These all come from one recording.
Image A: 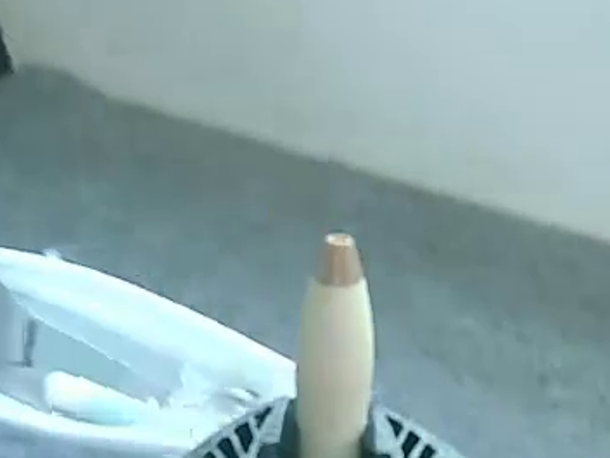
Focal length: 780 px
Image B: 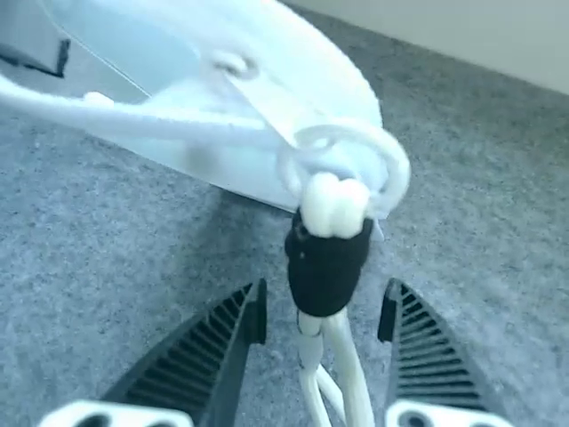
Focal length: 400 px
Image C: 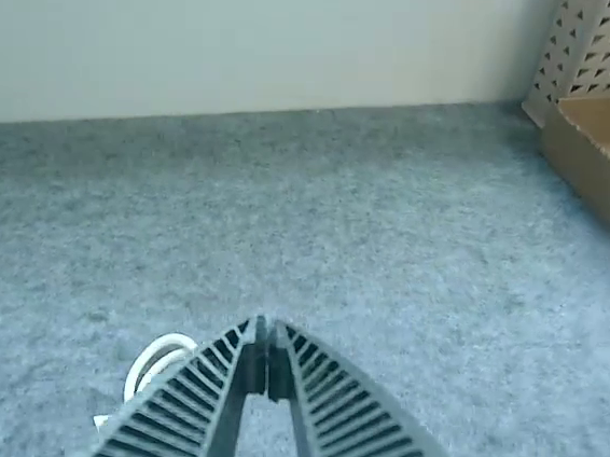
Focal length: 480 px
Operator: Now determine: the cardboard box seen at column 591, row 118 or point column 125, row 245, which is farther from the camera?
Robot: When the cardboard box seen at column 591, row 118 and point column 125, row 245 are compared by camera distance, the farther is the cardboard box seen at column 591, row 118.
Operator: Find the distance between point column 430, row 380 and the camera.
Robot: The depth at point column 430, row 380 is 28.2 centimeters.
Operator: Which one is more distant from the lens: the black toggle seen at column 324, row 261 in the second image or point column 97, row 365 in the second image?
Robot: As for the black toggle seen at column 324, row 261 in the second image and point column 97, row 365 in the second image, the farther away is point column 97, row 365 in the second image.
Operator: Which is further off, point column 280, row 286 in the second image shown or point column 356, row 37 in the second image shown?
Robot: As for point column 280, row 286 in the second image shown and point column 356, row 37 in the second image shown, the farther away is point column 356, row 37 in the second image shown.
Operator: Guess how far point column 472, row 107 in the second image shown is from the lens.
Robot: Relative to the camera, point column 472, row 107 in the second image shown sits at a depth of 35.3 centimeters.
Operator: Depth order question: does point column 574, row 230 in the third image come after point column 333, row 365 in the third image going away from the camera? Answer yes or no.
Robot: yes
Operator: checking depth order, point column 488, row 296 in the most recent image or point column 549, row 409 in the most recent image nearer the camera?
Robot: Of point column 549, row 409 in the most recent image and point column 488, row 296 in the most recent image, the one nearer the lens is point column 549, row 409 in the most recent image.
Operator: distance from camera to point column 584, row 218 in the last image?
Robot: From where the picture was taken, point column 584, row 218 in the last image is about 40.5 centimeters away.
